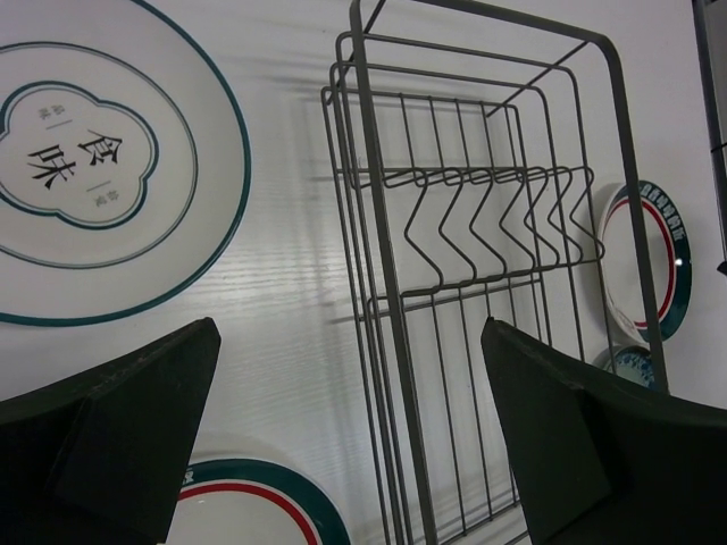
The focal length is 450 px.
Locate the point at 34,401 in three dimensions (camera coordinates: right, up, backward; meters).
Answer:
(-0.061, -0.023, -0.080)

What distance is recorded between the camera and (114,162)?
0.266 m

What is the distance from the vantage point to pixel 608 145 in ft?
1.735

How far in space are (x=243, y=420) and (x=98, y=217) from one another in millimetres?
155

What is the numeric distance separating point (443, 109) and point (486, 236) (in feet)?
0.402

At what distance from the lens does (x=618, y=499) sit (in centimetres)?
7.0

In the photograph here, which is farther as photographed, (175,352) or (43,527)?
(175,352)

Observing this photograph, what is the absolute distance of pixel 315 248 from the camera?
32.9 cm

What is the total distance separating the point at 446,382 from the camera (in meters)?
0.379

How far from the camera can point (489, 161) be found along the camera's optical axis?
1.395 ft

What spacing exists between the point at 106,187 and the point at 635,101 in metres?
0.611

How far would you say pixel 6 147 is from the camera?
241 millimetres

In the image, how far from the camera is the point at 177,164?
283mm

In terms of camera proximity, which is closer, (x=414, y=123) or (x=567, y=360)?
(x=567, y=360)

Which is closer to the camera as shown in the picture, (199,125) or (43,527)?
(43,527)

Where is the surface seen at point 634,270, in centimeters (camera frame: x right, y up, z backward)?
(32.4, 0.3, -53.6)

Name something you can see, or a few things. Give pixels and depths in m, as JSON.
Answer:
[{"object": "rack", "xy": [376, 170], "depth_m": 0.235}, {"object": "black-ringed plate", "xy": [91, 170], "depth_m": 0.260}]

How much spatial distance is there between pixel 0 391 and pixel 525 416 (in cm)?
26.6
